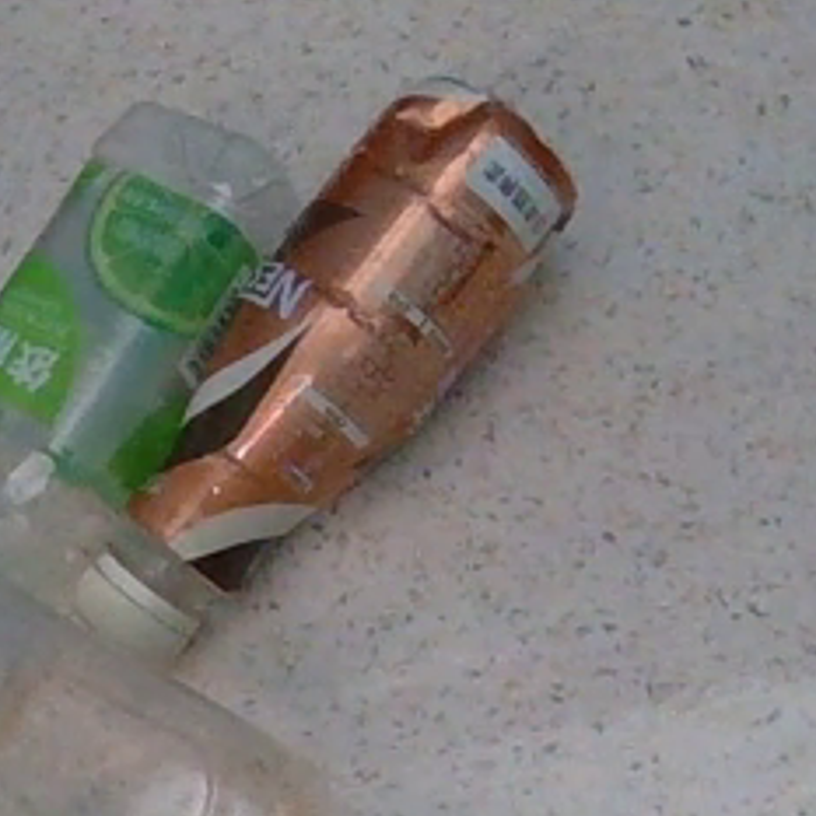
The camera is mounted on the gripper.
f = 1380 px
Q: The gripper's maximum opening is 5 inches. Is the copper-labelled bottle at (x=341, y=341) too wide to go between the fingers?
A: no
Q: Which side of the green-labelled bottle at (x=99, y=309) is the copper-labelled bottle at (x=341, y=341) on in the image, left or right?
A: right
